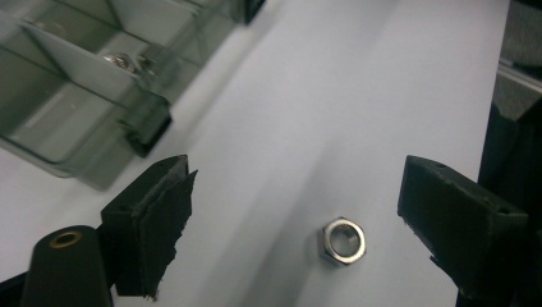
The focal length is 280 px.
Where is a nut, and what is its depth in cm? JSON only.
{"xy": [343, 237], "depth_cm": 14.1}
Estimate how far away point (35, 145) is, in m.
0.148
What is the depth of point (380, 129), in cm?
17.7
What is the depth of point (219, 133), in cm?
16.4
